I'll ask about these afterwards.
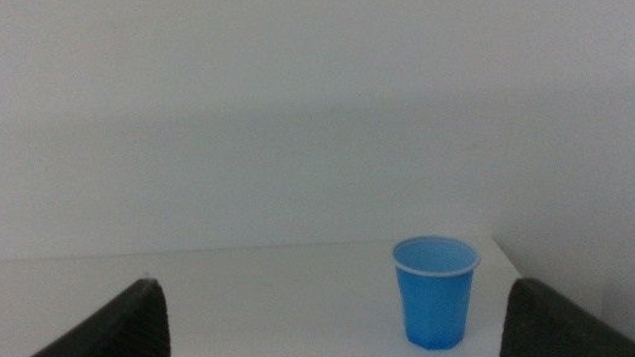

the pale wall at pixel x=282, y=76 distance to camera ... 60.3cm
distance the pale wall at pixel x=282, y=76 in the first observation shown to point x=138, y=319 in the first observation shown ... 52.2cm
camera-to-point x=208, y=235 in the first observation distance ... 66.2cm
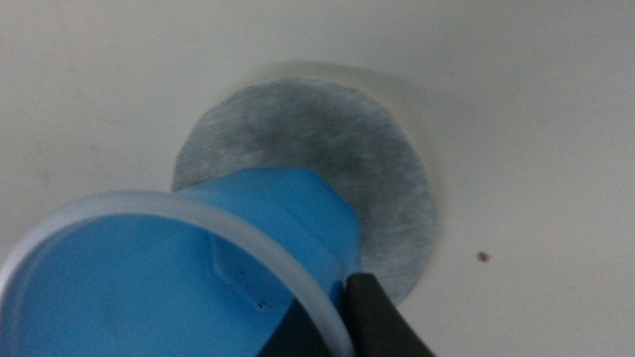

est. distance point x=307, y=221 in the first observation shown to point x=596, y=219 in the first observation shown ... 33.9cm
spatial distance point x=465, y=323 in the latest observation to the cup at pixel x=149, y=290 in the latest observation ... 10.0cm
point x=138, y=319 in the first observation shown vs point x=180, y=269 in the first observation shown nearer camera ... point x=138, y=319 in the first observation shown
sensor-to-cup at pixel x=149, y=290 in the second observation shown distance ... 16.6cm
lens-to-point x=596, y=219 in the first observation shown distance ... 66.5cm
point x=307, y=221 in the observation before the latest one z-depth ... 65.9cm
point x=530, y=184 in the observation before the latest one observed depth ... 65.0cm
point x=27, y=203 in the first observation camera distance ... 64.4cm
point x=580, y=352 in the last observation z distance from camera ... 17.5cm
